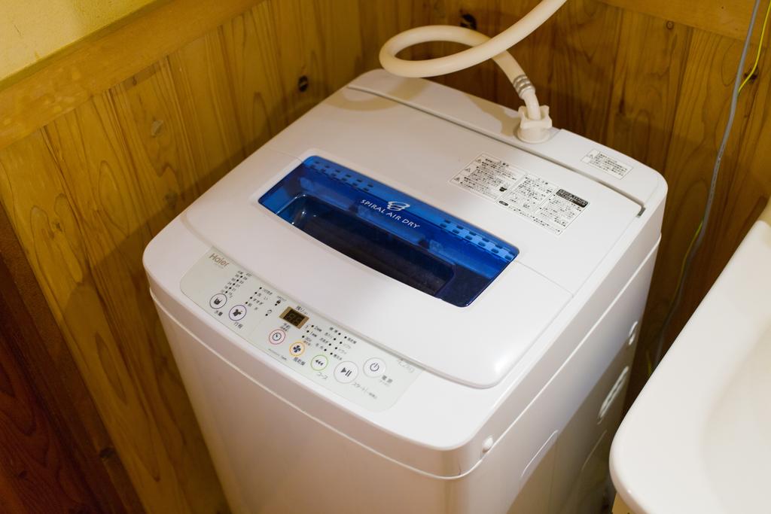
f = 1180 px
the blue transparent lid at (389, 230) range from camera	1.47 metres.
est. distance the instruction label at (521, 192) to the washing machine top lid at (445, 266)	0.14 metres.
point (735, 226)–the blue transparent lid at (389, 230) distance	0.50 metres.
